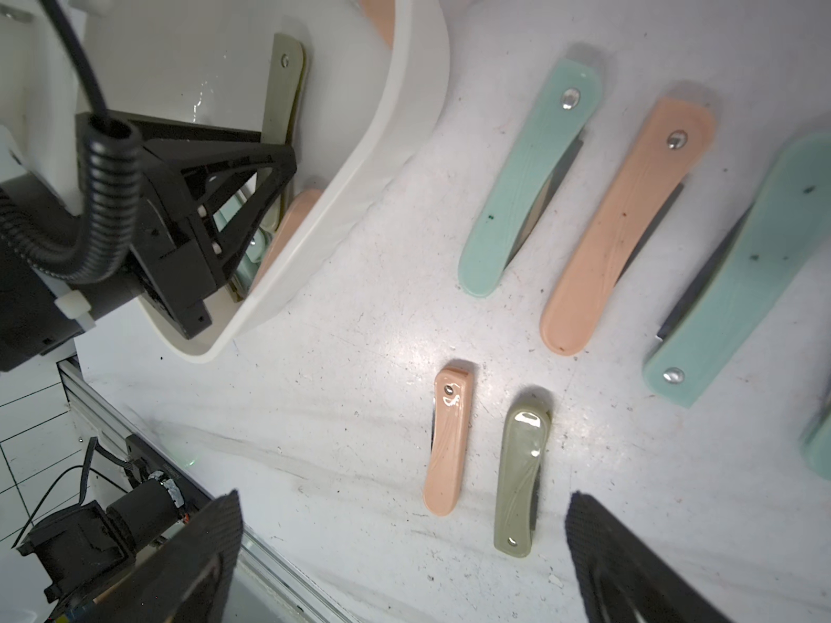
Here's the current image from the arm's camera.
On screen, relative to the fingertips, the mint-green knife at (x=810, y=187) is higher.
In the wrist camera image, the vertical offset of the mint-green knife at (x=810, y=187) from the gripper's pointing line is 7.2 cm up.
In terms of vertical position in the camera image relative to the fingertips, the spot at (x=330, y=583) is further down.
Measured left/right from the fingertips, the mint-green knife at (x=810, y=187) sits 12.9 cm right.
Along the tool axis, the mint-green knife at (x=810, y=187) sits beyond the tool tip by 5.6 cm.
